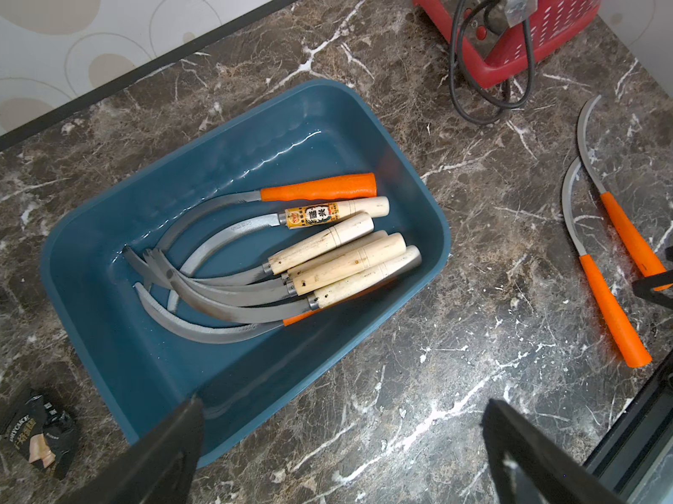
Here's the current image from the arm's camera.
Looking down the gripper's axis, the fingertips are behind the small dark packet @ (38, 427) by 10.8 centimetres.
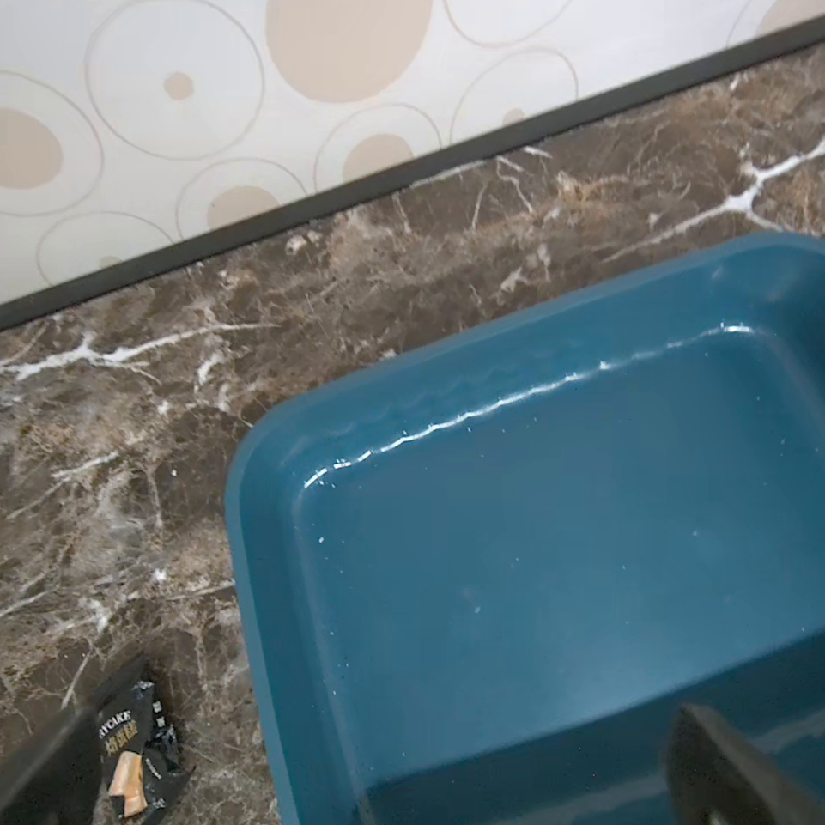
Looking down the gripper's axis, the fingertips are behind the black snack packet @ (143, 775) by 13.1 centimetres.
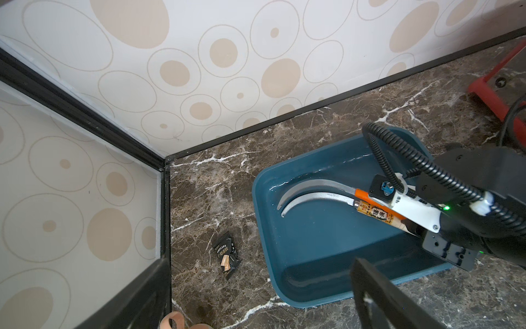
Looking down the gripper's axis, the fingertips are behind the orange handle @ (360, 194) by 24.2 centimetres.
